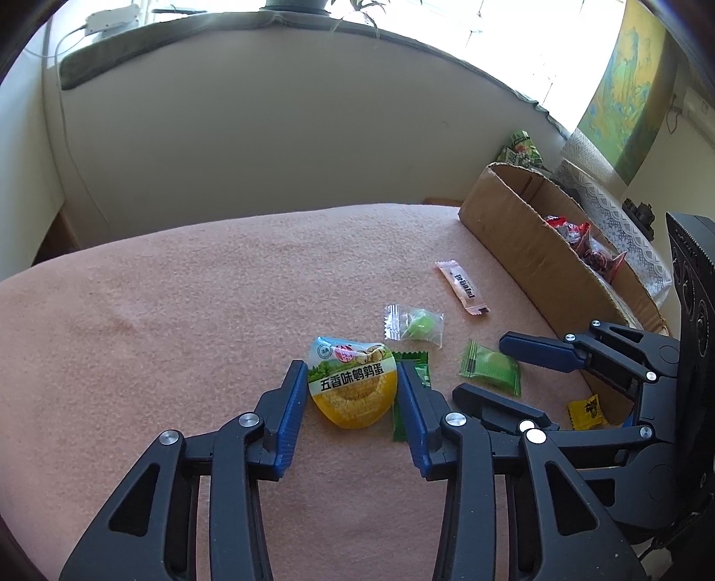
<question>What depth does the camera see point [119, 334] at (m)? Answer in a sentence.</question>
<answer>The z-distance from the camera to point [119, 334] is 0.108 meters.</answer>
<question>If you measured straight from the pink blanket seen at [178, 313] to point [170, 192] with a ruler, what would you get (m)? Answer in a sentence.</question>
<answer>Going straight from the pink blanket seen at [178, 313] to point [170, 192] covers 0.491 meters.</answer>
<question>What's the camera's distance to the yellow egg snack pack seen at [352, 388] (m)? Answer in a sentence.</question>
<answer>Measured from the camera, the yellow egg snack pack seen at [352, 388] is 0.115 meters away.</answer>
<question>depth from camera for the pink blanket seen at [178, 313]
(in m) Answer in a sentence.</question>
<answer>The z-distance from the camera to the pink blanket seen at [178, 313] is 0.127 meters.</answer>
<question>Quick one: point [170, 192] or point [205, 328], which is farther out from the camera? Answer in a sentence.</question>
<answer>Of the two, point [205, 328] and point [170, 192], the farther is point [170, 192].</answer>
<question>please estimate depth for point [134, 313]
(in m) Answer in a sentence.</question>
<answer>Point [134, 313] sits 0.118 meters from the camera.</answer>
